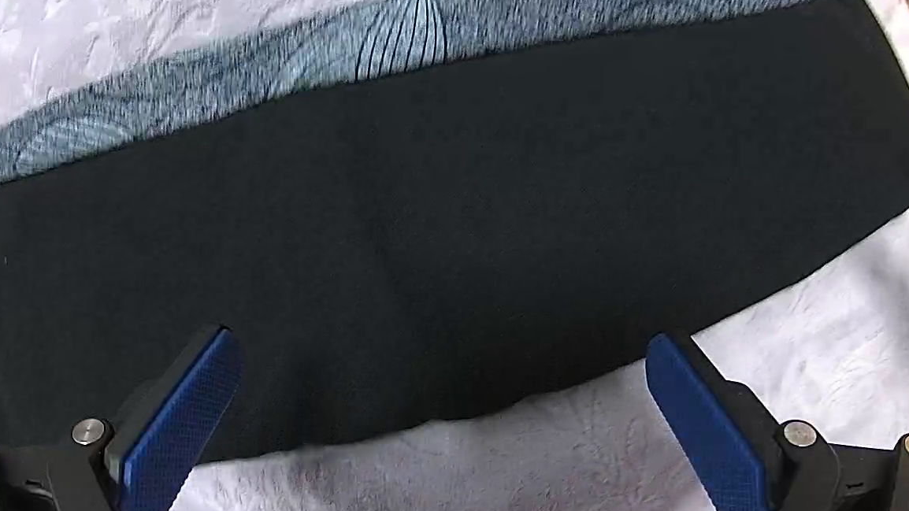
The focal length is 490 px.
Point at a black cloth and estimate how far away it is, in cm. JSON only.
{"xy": [460, 238], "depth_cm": 16.6}
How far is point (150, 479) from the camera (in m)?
0.062
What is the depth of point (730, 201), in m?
0.160
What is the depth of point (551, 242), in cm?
16.4
